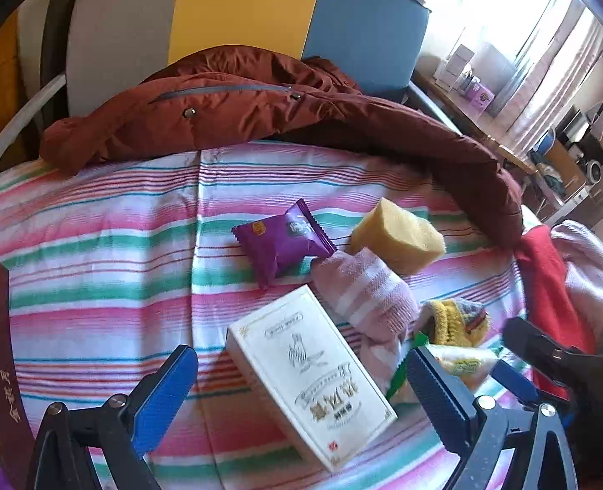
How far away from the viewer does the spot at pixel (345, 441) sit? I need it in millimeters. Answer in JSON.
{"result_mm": 100}
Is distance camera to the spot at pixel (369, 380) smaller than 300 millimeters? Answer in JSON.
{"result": true}
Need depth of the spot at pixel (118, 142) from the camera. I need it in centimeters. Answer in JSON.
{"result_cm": 19}
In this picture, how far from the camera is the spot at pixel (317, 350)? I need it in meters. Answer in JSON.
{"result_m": 0.12}
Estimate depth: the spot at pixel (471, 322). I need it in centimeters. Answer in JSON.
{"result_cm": 17}
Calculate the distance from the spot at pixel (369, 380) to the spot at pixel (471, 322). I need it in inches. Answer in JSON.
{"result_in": 5}
